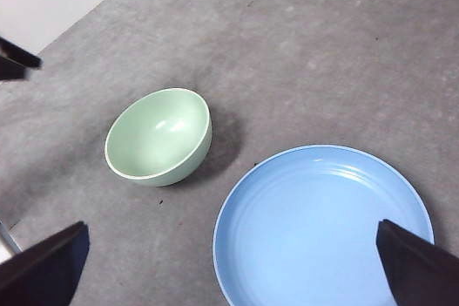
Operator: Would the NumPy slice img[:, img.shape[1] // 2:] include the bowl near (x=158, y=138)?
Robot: No
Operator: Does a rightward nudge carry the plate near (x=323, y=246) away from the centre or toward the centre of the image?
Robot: Away from the centre
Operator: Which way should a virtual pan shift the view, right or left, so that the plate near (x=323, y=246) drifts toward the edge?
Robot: Left
